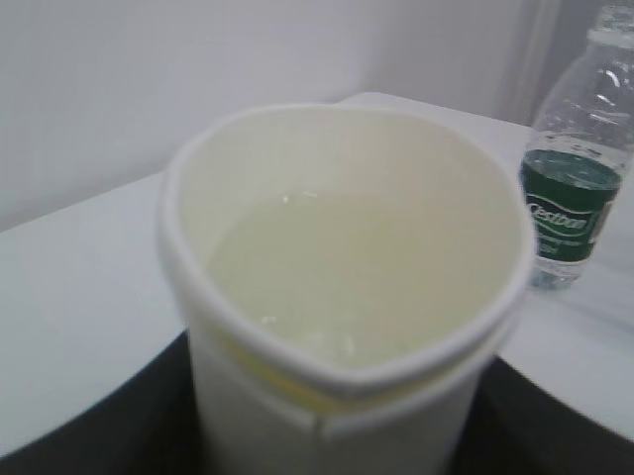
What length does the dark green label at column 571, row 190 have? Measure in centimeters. 6.8 cm.
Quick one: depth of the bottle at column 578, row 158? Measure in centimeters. 30.1 cm.
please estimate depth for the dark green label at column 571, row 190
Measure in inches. 12.0 in.
